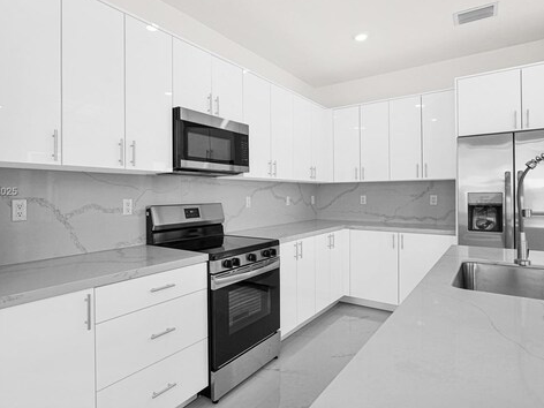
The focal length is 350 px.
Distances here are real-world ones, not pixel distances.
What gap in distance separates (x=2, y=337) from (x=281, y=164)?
2464 mm

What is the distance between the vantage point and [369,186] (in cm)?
429

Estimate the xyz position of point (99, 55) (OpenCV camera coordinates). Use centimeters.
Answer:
(-89, -76, 171)

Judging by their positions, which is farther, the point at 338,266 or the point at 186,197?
the point at 338,266

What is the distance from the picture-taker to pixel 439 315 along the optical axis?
3.17ft

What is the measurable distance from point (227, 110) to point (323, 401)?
2.30 m

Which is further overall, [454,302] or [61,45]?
[61,45]

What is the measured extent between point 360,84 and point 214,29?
2.10 m

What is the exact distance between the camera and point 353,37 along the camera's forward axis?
319 centimetres

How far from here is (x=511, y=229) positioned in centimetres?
299

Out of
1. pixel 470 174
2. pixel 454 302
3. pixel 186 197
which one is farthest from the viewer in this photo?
pixel 470 174

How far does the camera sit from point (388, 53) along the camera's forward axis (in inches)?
141

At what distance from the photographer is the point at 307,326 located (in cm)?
337

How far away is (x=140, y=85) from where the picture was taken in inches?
75.8

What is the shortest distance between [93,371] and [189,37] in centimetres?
245

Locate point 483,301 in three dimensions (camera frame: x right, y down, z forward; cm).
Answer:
(60, 28, 108)

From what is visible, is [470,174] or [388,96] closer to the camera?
[470,174]

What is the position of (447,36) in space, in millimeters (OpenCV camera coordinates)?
(1545, -1496, 3251)

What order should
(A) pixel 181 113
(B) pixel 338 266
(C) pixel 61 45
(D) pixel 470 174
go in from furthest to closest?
(B) pixel 338 266
(D) pixel 470 174
(A) pixel 181 113
(C) pixel 61 45

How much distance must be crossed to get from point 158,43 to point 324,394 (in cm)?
207

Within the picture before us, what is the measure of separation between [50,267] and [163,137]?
935 mm

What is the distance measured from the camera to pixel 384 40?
329 centimetres

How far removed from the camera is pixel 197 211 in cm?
272
